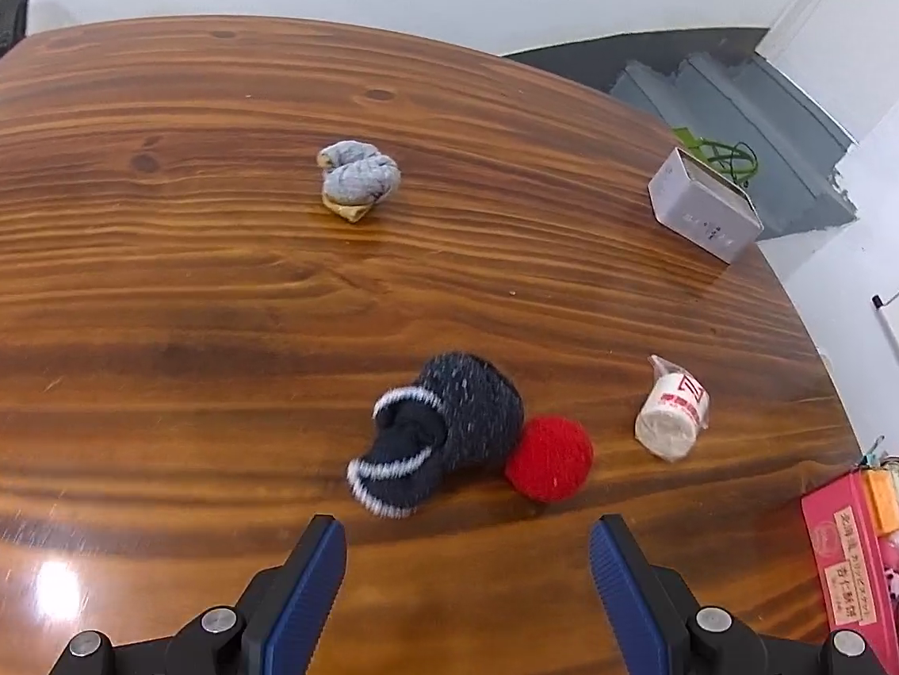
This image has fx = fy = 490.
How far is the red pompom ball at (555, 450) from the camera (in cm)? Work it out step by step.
Real span ≈ 4.0 cm
Endpoints: (533, 499), (570, 420)
Span in pixels = √((570 - 533)² + (499 - 420)²) = 87 px
Distance from the camera = focal length · real span / span in pixels = 490 · 4.0 / 87 = 22.5 cm
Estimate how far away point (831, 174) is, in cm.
114.5
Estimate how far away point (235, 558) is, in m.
0.177
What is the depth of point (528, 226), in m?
0.354
